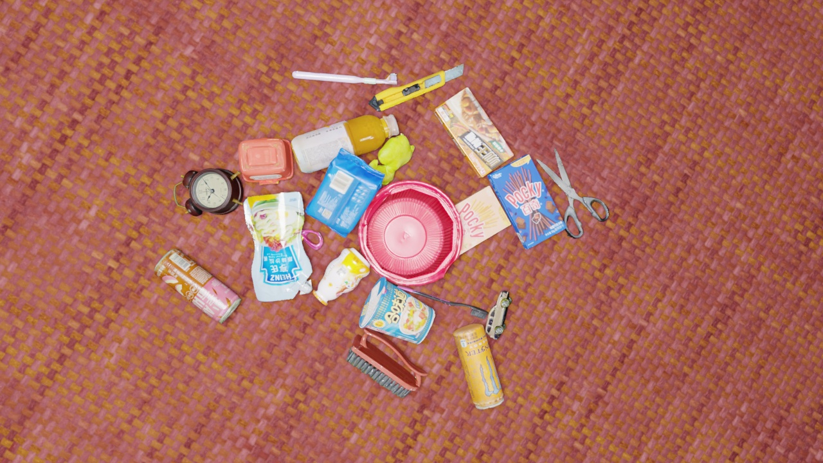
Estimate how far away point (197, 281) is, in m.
1.00
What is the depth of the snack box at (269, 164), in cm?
102.7
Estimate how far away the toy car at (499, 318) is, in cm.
108.6
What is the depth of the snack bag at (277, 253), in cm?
104.4
